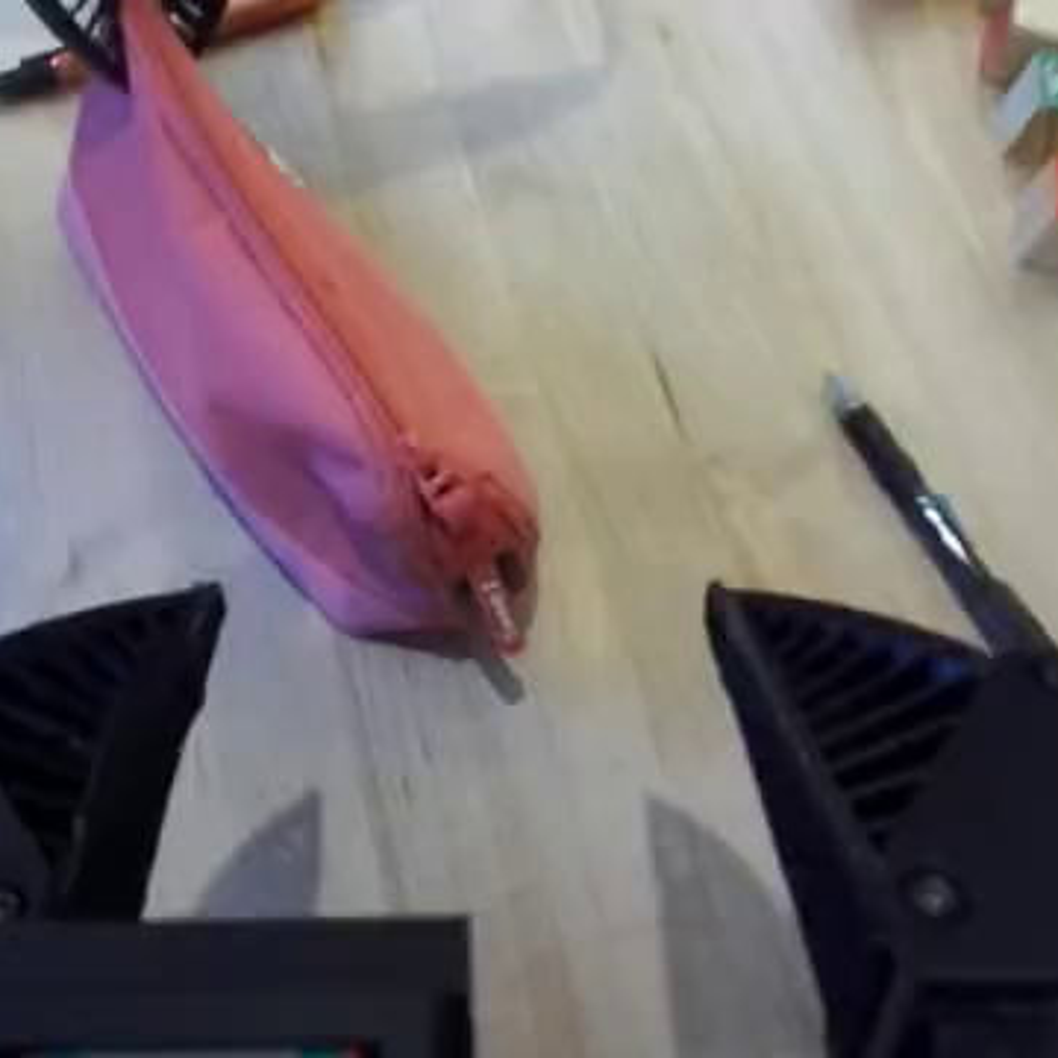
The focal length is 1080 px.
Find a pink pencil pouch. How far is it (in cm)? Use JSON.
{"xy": [315, 392], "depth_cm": 28.4}
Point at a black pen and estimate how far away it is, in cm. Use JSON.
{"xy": [988, 601], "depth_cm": 35.3}
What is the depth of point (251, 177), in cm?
30.5
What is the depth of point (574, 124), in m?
0.435
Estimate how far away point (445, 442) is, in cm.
28.0
